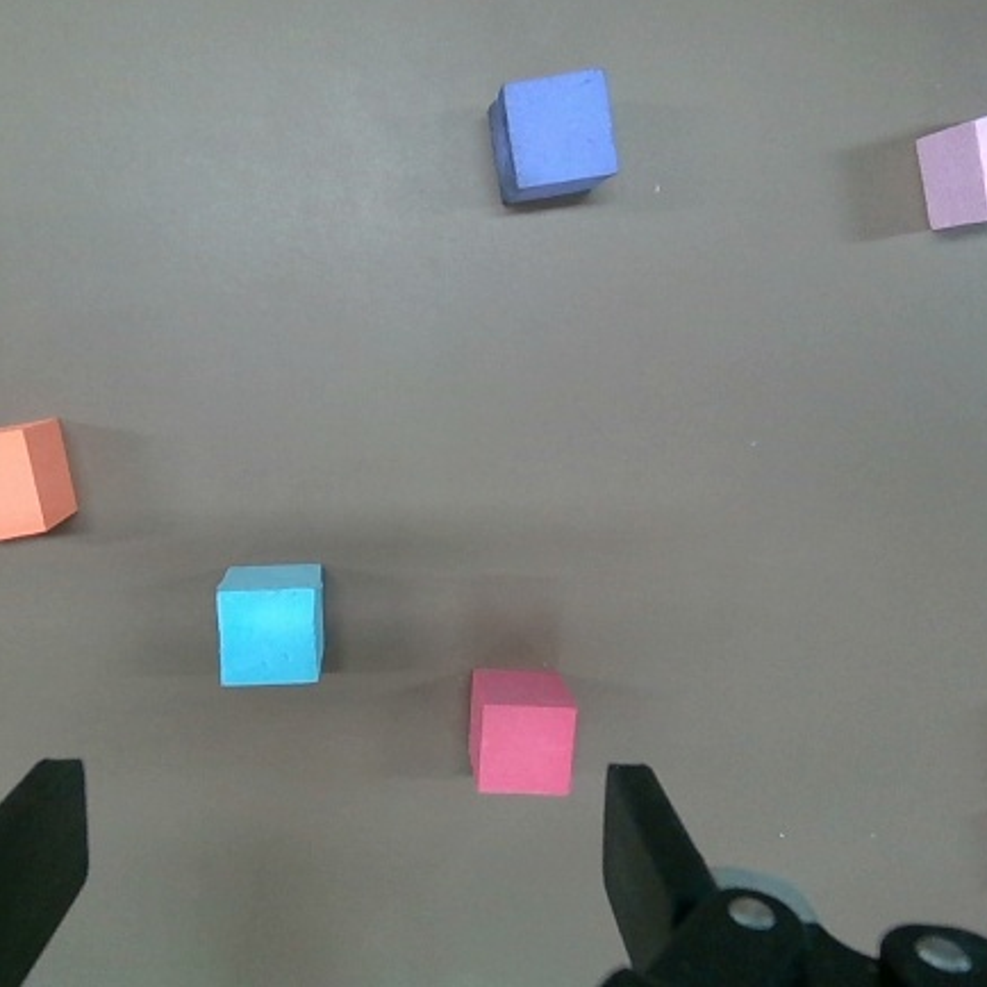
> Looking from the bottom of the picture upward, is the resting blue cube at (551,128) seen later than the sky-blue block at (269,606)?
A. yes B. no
A. yes
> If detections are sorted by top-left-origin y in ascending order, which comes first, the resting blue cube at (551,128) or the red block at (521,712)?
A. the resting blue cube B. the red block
A. the resting blue cube
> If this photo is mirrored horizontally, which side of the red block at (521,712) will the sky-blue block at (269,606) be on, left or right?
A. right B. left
A. right
